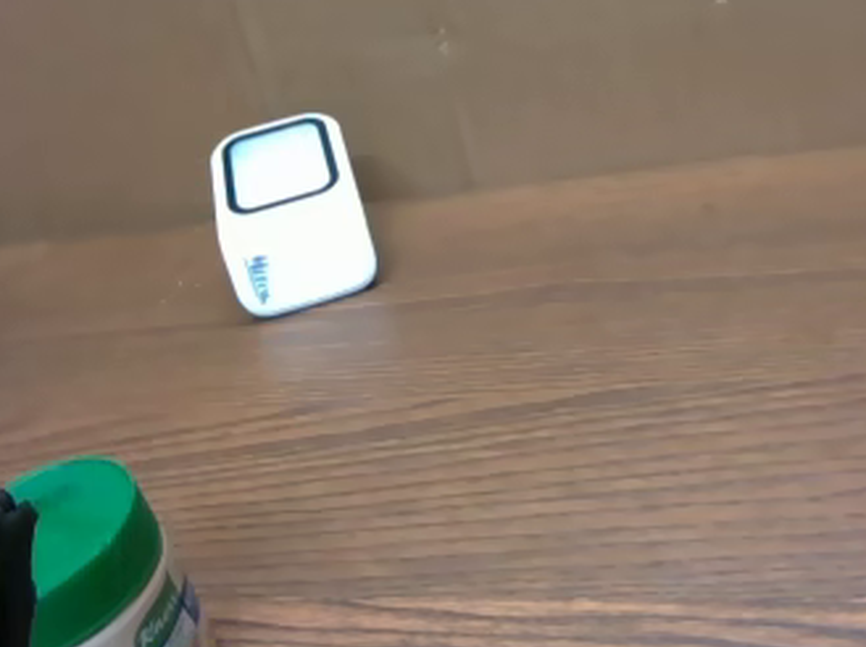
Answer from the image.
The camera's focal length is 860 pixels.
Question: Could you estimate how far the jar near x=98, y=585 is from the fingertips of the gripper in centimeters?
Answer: about 20.3 cm

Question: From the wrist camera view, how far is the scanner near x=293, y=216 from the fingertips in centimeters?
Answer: about 44.4 cm

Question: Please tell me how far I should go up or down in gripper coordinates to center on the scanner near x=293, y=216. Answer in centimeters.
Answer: 14.1 cm down

